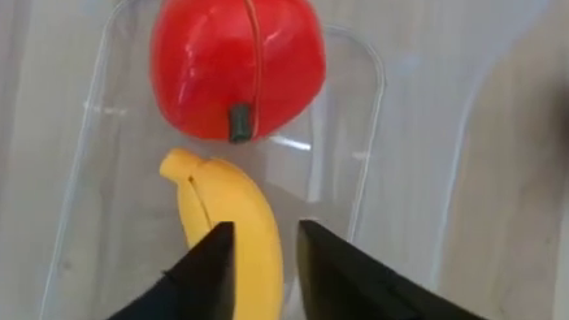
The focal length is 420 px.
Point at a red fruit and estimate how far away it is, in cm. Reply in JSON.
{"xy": [238, 64], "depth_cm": 12.2}
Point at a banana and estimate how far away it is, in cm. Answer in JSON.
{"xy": [220, 197], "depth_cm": 14.2}
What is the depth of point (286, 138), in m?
0.176
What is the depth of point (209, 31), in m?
0.120
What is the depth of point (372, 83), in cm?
17.7
